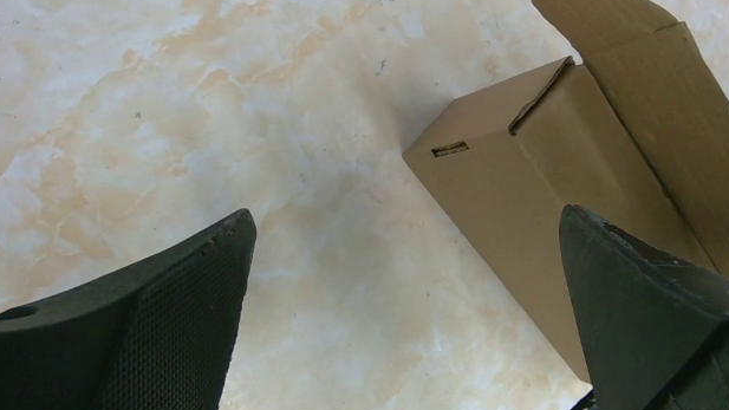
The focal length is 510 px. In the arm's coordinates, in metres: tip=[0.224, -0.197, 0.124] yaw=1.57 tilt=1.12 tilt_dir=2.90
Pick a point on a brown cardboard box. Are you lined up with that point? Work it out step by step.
Brown cardboard box: at (612, 135)
Where the gripper would land if lowered straight down: (308, 232)
Offset right in the image ~ 0.100 m
Offset up in the image ~ 0.039 m
Image right, in the arm's axes = (cos(yaw), sin(yaw)) = (cos(1.57), sin(1.57)) = (0.001, 1.000)
Image up, in the arm's axes = (-sin(yaw), cos(yaw)) = (-1.000, 0.001)
Move = offset right * image right + offset up * image up = 0.100 * (0.001, 1.000) + 0.039 * (-1.000, 0.001) = (-0.039, 0.100) m
Goal = tip + move = (0.224, -0.197) + (-0.039, 0.100) = (0.185, -0.097) m
Length of the move = sqrt((-0.039)**2 + 0.100**2) = 0.107 m
Lined up (within 0.02 m)? 0.107 >= 0.02, so no
